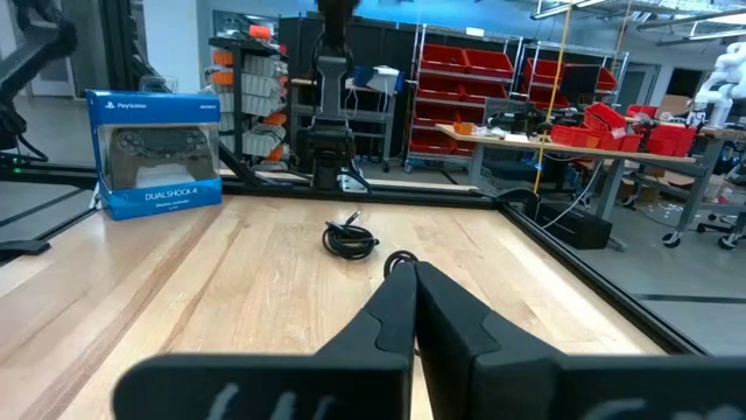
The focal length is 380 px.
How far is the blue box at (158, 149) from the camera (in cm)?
57.8
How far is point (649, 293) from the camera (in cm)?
221.9
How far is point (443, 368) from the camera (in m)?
0.073
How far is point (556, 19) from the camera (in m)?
4.674
